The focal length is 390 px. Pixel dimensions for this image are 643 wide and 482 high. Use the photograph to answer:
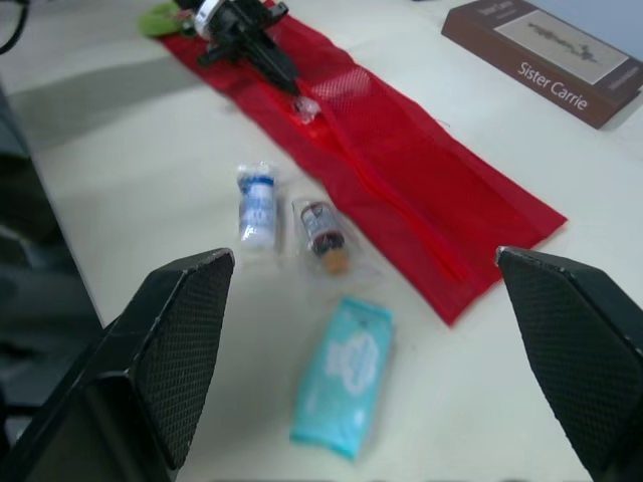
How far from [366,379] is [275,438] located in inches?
2.70

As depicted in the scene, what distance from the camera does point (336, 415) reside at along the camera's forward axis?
0.770ft

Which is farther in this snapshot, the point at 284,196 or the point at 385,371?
the point at 284,196

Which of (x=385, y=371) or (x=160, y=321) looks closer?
(x=160, y=321)

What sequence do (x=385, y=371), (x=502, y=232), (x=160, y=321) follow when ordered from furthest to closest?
(x=502, y=232) → (x=385, y=371) → (x=160, y=321)

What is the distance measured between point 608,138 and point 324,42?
0.381 m

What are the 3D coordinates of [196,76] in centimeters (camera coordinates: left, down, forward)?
(15.0, -18.6, 45.2)

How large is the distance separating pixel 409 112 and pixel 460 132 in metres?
0.063

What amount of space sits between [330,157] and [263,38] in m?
0.145

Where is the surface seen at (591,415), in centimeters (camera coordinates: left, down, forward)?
(-4.6, 3.1, 6.7)

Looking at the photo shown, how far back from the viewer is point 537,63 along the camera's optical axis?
1.684 feet

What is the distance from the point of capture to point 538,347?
0.274ft

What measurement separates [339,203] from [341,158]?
0.189 feet

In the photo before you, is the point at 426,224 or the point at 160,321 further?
the point at 426,224

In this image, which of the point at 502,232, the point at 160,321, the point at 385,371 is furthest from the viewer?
the point at 502,232

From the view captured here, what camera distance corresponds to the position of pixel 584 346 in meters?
0.068

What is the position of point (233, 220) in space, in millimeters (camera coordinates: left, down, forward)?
(80, -15, 340)

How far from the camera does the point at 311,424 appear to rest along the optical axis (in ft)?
0.762

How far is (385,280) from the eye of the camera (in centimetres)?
32.1

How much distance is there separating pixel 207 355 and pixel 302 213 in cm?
26.2

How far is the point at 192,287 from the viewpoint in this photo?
75 mm

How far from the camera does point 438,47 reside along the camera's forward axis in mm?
563

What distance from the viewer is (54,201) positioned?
334mm
